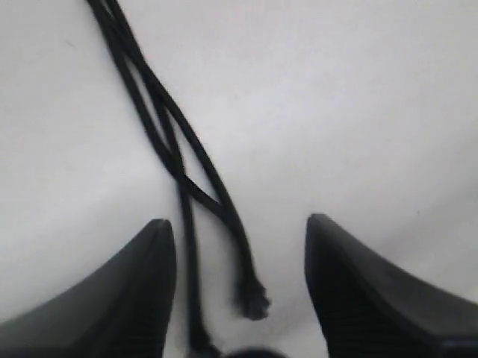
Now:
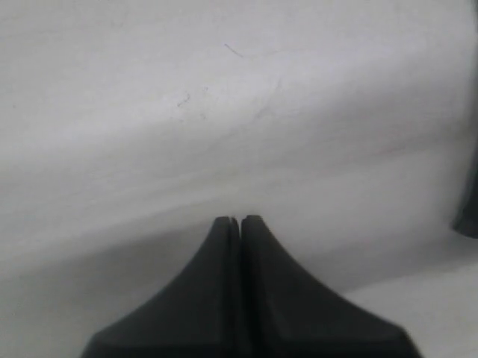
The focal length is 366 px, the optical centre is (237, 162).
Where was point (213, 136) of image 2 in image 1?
out of view
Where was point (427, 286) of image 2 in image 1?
out of view
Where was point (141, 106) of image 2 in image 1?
out of view
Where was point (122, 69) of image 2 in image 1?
out of view
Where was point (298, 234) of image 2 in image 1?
out of view
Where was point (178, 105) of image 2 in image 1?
out of view
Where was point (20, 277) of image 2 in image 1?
out of view
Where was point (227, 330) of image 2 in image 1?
on the gripper
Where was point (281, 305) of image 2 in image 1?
on the gripper
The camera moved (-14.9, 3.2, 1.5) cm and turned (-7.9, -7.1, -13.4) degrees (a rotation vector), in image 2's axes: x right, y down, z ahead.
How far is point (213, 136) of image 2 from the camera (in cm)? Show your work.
Same point in image 1: out of view, so can't triangulate
Estimated depth ≈ 18.9 cm
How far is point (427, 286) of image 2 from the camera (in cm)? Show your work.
Same point in image 1: out of view, so can't triangulate
Estimated depth ≈ 20.9 cm
